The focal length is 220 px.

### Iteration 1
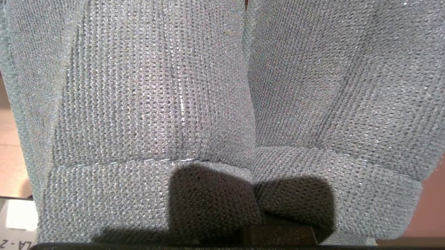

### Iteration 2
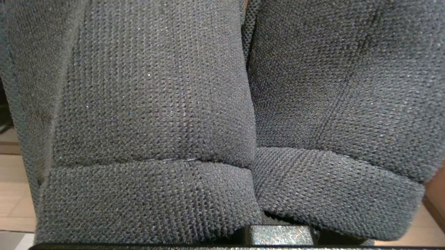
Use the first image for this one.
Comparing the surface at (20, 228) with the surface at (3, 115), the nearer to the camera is the surface at (20, 228).
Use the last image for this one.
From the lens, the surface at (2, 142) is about 84 centimetres away.
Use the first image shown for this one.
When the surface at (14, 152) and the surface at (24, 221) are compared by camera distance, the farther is the surface at (14, 152).
